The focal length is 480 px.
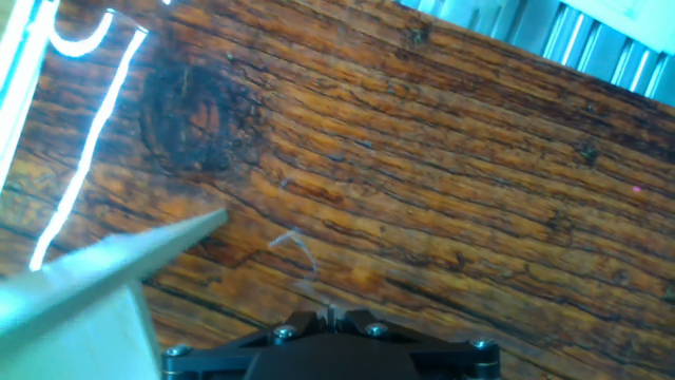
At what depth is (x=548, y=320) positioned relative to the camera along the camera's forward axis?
0.503 metres

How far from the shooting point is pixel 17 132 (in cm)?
45.8

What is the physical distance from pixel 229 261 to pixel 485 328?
27.4 cm

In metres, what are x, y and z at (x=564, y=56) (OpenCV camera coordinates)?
(0.231, -0.133, 0.494)

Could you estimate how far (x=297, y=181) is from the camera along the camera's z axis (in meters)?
0.479

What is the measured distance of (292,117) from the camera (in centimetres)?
47.6

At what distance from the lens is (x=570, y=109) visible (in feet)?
1.622

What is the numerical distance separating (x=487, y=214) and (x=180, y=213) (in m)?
0.311

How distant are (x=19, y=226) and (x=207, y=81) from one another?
0.750 ft

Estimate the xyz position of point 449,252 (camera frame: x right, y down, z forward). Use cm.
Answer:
(11.3, 6.9, 49.3)

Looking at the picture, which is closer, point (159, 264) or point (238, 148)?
point (159, 264)

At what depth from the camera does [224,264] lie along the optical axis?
1.568ft

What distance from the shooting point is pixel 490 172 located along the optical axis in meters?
0.492

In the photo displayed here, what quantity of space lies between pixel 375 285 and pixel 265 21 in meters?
0.287

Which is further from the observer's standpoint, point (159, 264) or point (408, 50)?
point (408, 50)

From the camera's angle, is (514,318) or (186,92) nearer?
(186,92)

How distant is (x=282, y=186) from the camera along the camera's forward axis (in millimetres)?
478

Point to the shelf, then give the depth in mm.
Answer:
(73,301), 171 mm
